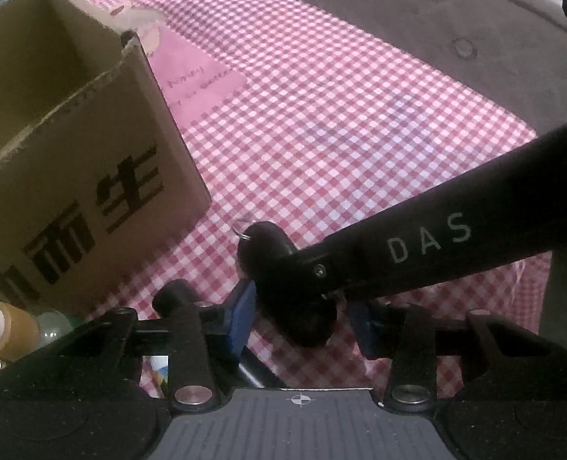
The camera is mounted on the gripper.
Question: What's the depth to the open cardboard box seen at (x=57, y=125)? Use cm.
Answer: Depth: 10cm.

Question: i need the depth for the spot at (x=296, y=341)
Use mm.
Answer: Roughly 149mm from the viewpoint.

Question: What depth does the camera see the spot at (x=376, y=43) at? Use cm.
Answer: The camera is 25cm from the spot at (x=376, y=43).

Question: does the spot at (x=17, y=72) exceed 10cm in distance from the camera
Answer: Yes.

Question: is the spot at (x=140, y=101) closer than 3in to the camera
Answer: No.

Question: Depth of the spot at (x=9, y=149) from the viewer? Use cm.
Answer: About 9cm from the camera.

